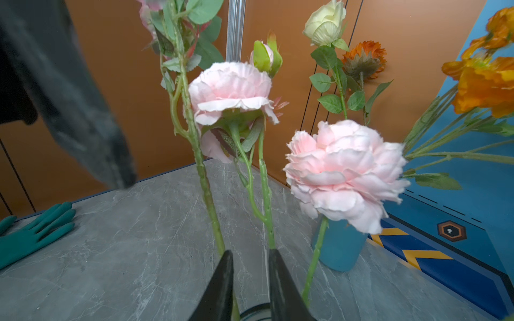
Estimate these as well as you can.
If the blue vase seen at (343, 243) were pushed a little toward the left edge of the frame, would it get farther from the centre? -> no
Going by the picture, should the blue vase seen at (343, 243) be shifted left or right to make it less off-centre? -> left
